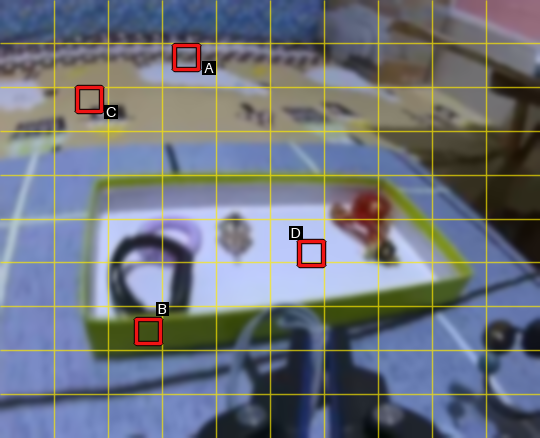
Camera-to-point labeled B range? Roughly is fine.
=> It's 193 mm away.
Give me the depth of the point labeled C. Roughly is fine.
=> Around 712 mm.
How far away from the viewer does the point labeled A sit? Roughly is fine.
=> Roughly 1126 mm from the viewpoint.
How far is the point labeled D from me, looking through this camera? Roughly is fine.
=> 309 mm from the camera.
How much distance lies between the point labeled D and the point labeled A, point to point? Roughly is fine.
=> The distance is about 1028 mm.
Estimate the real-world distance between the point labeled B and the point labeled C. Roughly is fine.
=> Around 682 mm.
